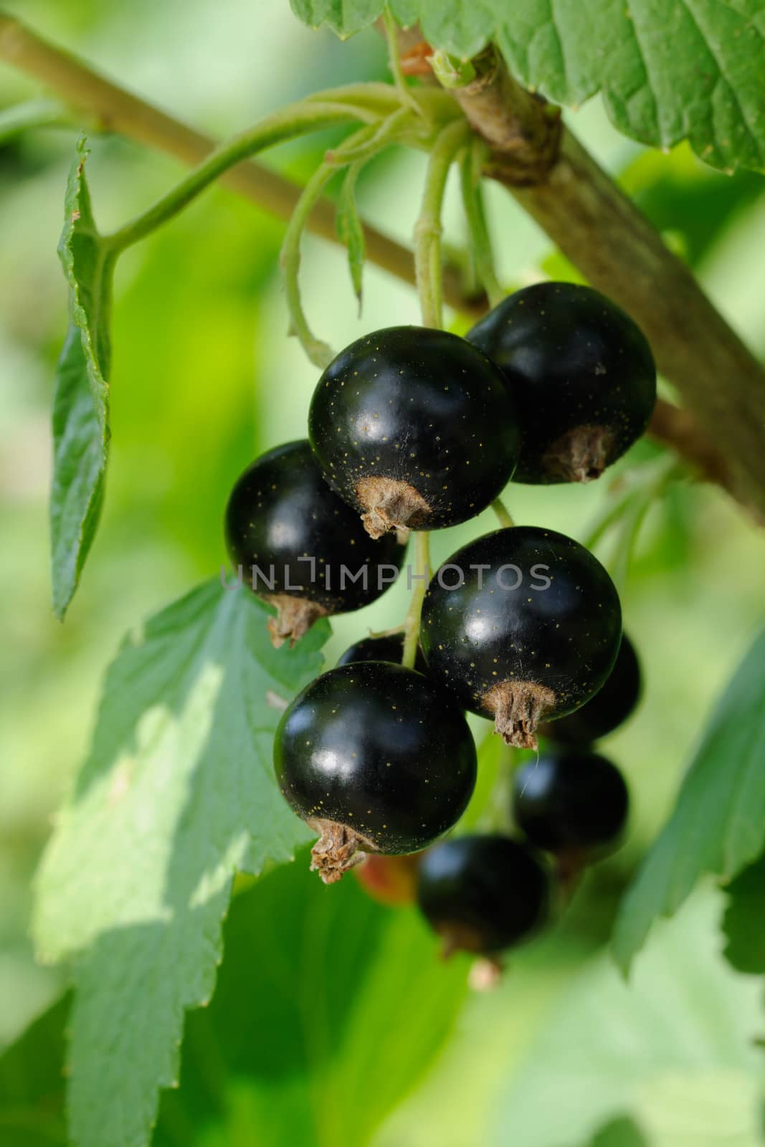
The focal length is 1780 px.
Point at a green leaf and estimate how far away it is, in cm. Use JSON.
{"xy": [78, 390], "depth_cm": 11.6}
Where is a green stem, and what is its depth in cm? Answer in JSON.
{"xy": [233, 155], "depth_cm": 11.4}
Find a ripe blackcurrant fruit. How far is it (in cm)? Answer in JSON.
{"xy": [521, 626], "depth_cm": 9.8}
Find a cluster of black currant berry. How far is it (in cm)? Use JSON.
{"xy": [474, 605], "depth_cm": 9.8}
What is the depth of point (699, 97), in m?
0.11
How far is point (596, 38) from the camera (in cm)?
10.4
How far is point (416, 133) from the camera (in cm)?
11.6
